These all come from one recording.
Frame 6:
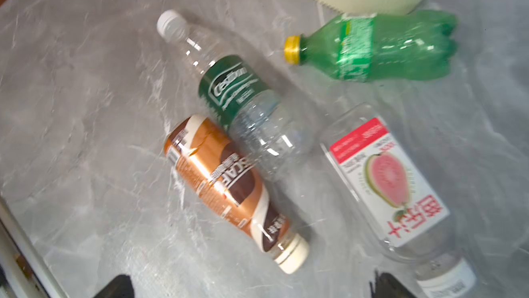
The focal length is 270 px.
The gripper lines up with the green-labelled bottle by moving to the right.
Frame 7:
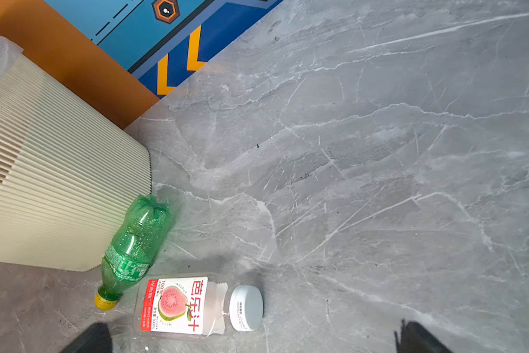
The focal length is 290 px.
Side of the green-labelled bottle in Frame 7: left.
